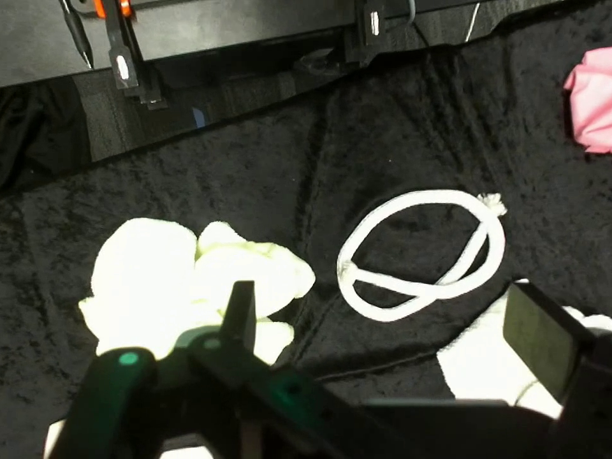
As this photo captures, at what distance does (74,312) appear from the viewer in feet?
1.575

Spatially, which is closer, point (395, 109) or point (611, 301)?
point (395, 109)

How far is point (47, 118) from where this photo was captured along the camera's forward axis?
1323 millimetres

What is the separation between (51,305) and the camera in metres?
0.477

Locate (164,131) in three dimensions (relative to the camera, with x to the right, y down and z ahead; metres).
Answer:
(-0.429, -0.299, 1.414)

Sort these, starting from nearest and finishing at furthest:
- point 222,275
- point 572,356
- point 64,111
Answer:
1. point 572,356
2. point 222,275
3. point 64,111

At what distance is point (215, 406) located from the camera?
11.1 cm

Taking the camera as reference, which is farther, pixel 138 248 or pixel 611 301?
pixel 611 301

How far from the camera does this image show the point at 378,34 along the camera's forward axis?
419 mm

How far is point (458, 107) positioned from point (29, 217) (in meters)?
0.439

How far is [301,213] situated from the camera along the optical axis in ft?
1.565

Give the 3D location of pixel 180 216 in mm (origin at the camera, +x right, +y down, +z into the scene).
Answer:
(-127, -13, 468)

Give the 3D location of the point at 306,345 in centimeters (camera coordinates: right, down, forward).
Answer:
(0.0, 12.6, 50.8)

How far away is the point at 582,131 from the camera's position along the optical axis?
46.4 cm

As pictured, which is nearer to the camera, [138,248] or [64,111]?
[138,248]

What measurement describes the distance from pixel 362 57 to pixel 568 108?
217 millimetres

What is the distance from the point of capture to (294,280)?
0.454 metres

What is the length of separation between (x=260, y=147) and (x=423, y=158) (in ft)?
0.540

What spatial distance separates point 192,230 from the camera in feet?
1.547

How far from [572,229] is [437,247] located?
15.0 cm

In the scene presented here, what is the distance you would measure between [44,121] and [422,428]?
1.494 meters

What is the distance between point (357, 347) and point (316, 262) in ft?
0.356

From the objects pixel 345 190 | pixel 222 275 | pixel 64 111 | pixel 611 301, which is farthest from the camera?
pixel 64 111
